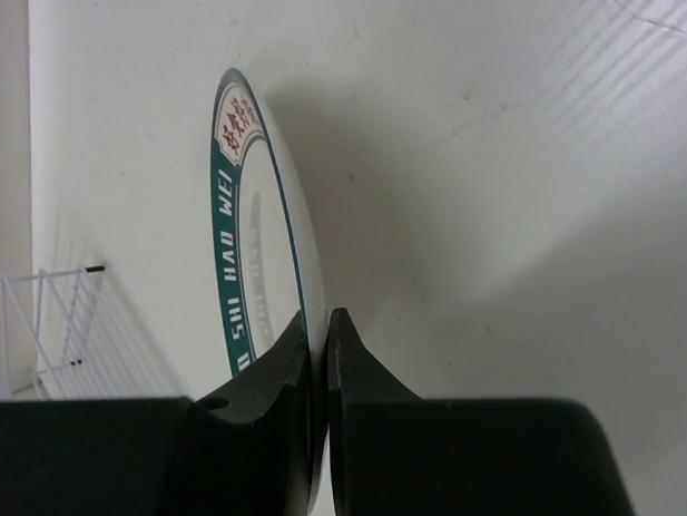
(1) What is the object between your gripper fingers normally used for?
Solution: Serving or holding food
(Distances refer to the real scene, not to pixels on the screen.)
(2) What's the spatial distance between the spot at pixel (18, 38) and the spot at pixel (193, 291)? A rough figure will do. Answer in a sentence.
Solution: The estimated distance from the spot at pixel (193, 291) to the spot at pixel (18, 38) is 27 centimetres.
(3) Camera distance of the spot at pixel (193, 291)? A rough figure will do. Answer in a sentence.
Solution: The spot at pixel (193, 291) has a depth from the camera of 31 centimetres.
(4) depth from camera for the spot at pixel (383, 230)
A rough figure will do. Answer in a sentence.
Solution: The distance between the camera and the spot at pixel (383, 230) comes out to 18 centimetres.
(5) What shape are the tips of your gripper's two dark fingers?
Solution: They taper to narrow, pointed tips where they meet.
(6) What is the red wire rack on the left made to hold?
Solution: The wire rack on the left is white, not red, and nothing in view shows what it is meant to hold.
